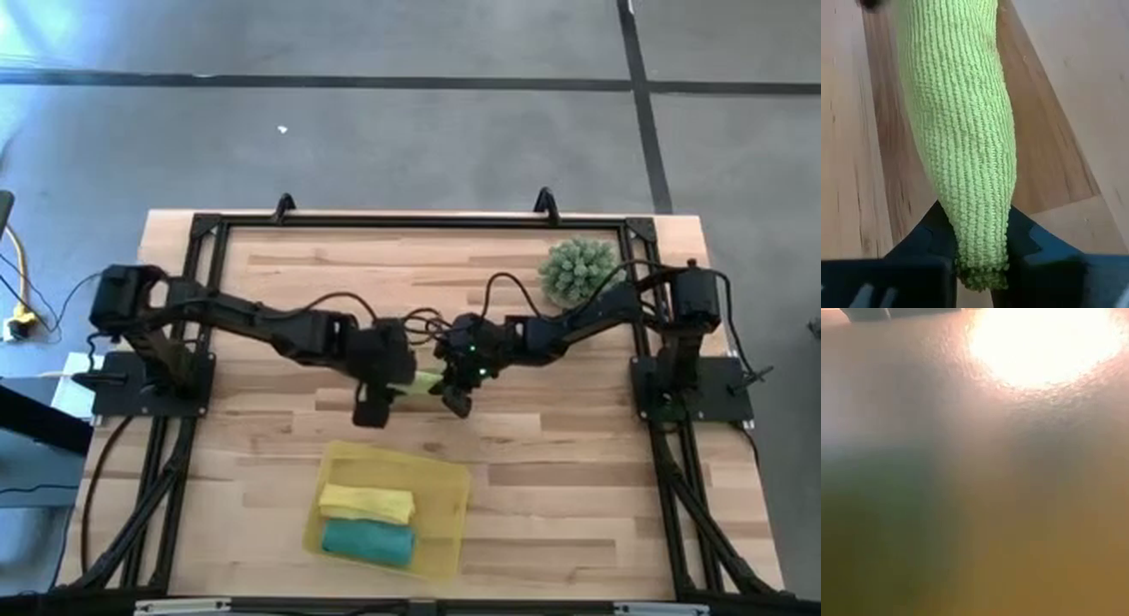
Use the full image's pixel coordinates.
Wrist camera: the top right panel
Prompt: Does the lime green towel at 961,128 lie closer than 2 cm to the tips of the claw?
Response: No

